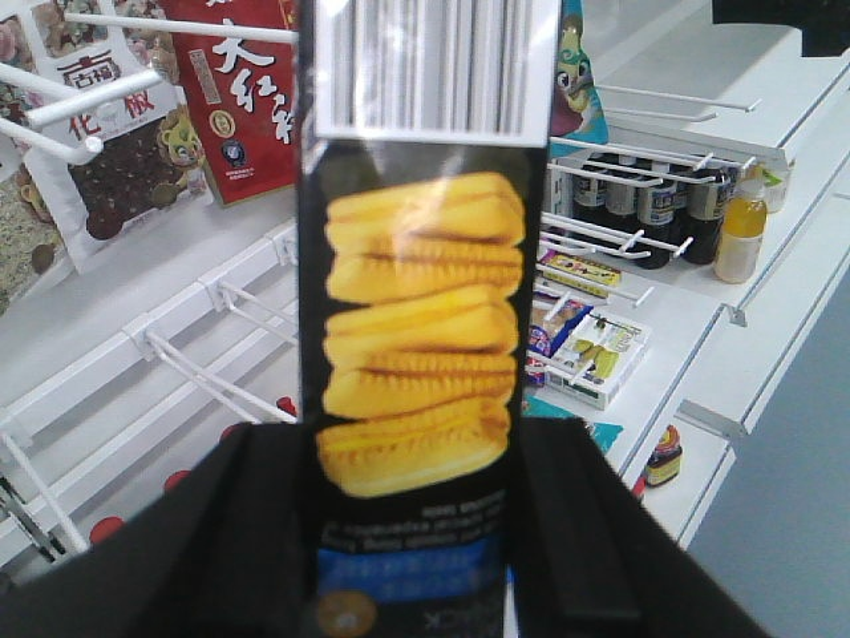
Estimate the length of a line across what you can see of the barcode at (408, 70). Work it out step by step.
Physical size: about 3.0 cm
Opposite edges: (317, 69), (552, 73)
Apparent size = sqrt((552 - 317)^2 + (73 - 69)^2) = 235 px
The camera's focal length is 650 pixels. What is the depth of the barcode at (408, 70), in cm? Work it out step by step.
Depth = focal length * physical size / apparent size = 650 * 3.0 / 235 = 8.3 cm
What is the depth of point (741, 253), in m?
1.10
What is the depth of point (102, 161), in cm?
48.5
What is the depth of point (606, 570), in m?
0.08
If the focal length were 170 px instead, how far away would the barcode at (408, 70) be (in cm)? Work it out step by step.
Depth = focal length * physical size / apparent size = 170 * 3.0 / 235 = 2.2 cm
